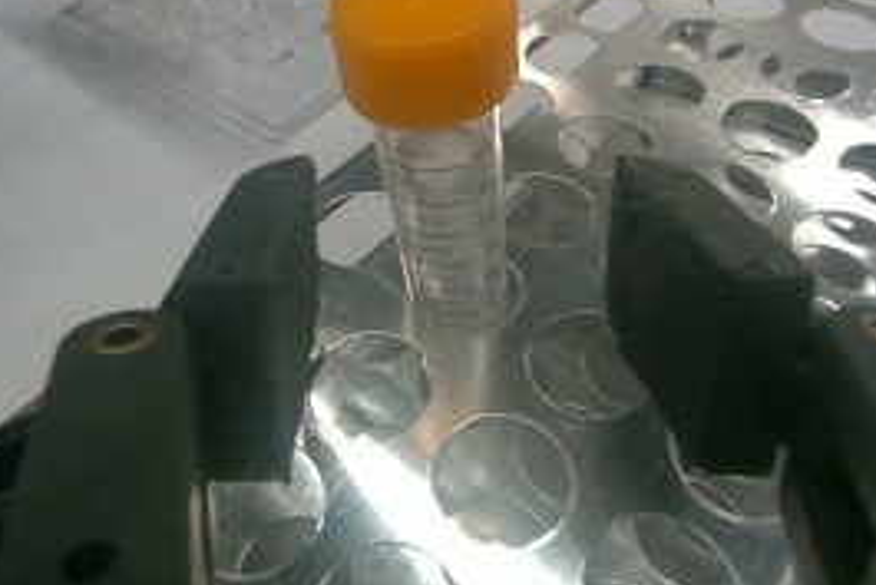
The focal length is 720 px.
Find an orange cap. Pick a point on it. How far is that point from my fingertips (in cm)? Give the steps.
Where the fingertips would meet: at (469, 263), depth ≈ 11.2 cm
Orange cap: at (424, 18), depth ≈ 7.6 cm
Ahead = object depth - fingertip depth = 7.6 - 11.2 = -3.6 cm
Right of the fingertips ≈ -0.8 cm
Down from the fingertips ≈ -2.8 cm
Straight-line distance = sqrt(ahead^2 + right^2 + down^2) = sqrt((-3.6)^2 + (-0.8)^2 + (-2.8)^2) = 4.6 cm
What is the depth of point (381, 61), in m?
0.08
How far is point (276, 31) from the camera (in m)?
0.24
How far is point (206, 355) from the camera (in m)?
0.07
